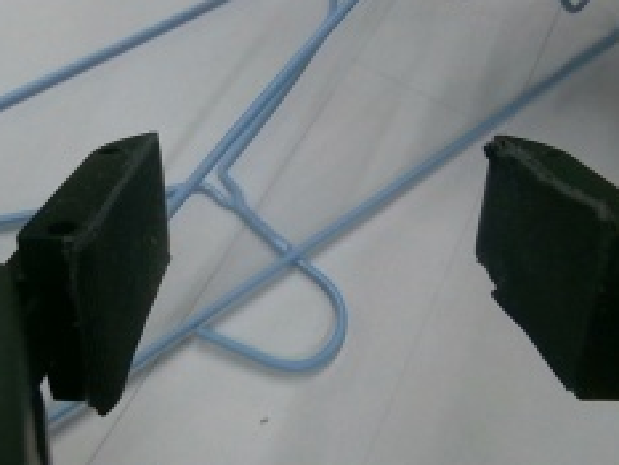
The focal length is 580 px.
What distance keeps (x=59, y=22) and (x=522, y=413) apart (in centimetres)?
29.9

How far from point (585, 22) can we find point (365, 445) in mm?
292

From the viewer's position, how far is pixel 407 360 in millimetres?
247

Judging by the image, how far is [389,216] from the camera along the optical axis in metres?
0.278

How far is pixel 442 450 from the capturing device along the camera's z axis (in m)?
0.231

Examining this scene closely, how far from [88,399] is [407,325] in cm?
18.7

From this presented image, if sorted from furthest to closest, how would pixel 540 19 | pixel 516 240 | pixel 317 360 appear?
1. pixel 540 19
2. pixel 317 360
3. pixel 516 240

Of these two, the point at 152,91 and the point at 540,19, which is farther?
the point at 540,19

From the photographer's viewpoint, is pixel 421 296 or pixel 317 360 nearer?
pixel 317 360

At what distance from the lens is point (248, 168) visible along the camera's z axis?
0.915 feet

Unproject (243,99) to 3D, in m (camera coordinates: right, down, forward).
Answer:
(-0.035, -0.069, 0.298)

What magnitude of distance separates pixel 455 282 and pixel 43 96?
220 mm

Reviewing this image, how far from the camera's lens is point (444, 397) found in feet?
0.792

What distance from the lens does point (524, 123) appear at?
0.316m

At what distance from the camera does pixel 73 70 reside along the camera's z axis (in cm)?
29.1

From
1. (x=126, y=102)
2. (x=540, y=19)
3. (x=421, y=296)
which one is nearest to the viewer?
(x=421, y=296)

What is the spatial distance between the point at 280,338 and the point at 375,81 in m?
0.155

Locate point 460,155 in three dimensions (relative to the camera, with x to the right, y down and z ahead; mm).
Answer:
(78, -40, 301)

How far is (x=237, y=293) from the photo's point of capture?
24.9 centimetres

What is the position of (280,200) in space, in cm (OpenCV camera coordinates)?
(-1.4, -1.5, 27.3)

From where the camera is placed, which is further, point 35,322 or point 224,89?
point 224,89

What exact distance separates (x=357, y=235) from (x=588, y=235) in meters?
0.188

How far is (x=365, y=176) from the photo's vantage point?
0.286 meters
